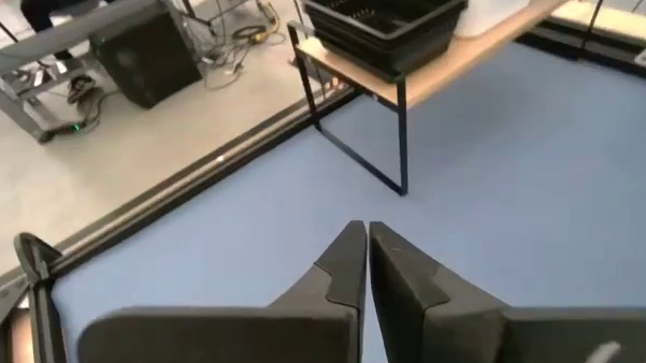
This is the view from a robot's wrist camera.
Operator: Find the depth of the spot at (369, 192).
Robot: approx. 47.7 centimeters
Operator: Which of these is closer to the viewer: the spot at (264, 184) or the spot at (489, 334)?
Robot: the spot at (489, 334)
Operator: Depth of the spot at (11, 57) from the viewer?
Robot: approx. 225.1 centimeters
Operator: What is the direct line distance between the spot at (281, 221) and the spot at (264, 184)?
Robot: approx. 7.8 centimeters
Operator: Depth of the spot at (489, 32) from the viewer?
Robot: approx. 40.3 centimeters
